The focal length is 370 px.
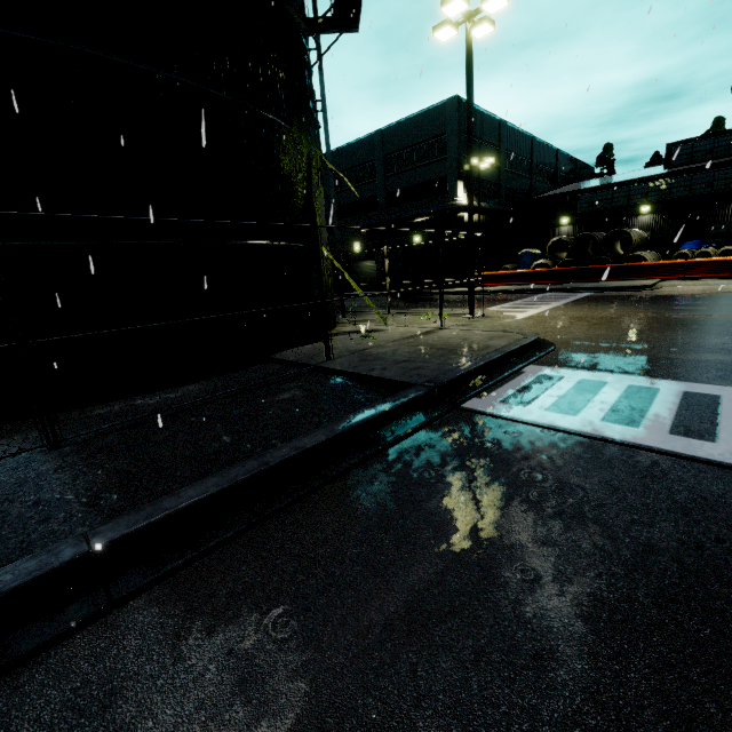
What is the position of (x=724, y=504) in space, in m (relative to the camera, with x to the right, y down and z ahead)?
(3.04, 1.18, 3.10)

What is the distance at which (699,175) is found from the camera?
90.3ft

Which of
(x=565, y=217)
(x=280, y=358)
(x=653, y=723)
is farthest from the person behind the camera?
(x=565, y=217)

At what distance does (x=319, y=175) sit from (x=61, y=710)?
1308 cm

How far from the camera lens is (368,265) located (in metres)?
40.2

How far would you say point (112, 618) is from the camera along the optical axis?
2496mm

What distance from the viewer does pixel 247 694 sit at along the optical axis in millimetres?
1965

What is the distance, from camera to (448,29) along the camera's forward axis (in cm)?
1246

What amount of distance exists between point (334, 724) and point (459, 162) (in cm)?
3497

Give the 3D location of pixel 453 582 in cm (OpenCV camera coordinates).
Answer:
(61, 151, 256)

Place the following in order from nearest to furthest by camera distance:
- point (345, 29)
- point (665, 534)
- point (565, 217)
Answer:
point (665, 534)
point (345, 29)
point (565, 217)

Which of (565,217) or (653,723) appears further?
(565,217)

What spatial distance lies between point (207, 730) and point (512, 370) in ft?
22.1

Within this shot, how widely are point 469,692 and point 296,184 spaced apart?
11.2 m

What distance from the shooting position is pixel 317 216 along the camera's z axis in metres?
11.5

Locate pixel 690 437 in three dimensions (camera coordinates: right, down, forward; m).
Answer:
(3.76, 0.83, 4.25)

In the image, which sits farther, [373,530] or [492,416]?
[492,416]

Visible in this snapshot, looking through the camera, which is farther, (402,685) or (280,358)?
(280,358)

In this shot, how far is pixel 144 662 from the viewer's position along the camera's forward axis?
7.14 feet

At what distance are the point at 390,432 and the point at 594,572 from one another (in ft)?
8.79

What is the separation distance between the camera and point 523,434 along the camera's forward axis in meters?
4.66

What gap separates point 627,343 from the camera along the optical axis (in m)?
8.84

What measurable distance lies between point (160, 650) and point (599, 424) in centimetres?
506
